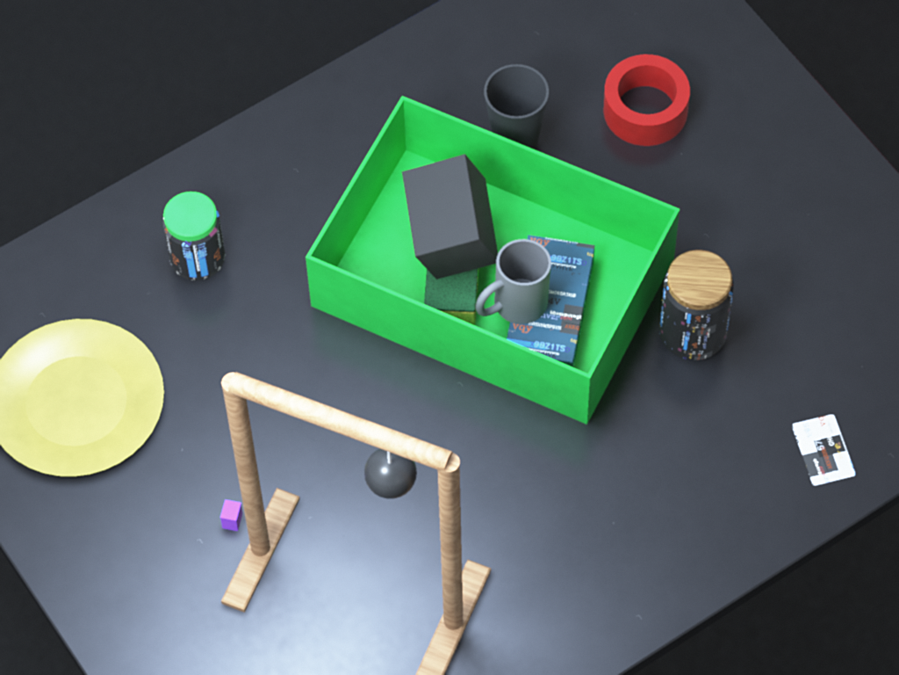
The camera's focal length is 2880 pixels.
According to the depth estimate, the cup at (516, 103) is 3.70 m from the camera.
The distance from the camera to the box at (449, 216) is 3.50 m.
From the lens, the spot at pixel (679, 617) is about 3.39 m away.
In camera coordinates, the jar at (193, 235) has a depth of 3.53 m.
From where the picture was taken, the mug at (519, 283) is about 3.46 m away.
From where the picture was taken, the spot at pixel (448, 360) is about 3.55 m away.
